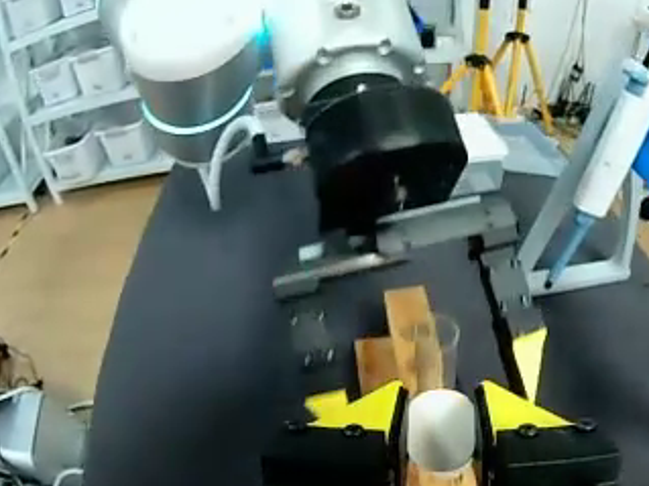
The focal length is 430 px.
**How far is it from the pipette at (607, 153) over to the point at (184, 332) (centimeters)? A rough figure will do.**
They're about 45 cm apart.

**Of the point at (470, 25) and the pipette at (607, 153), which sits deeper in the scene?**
The point at (470, 25).

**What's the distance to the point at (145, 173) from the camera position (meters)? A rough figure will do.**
Roughly 2.13 m from the viewpoint.

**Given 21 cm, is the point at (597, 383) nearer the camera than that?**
No.

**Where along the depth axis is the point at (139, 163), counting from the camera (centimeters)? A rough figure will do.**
It's 211 cm away.

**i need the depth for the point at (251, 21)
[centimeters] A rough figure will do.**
Estimated at 26 cm.

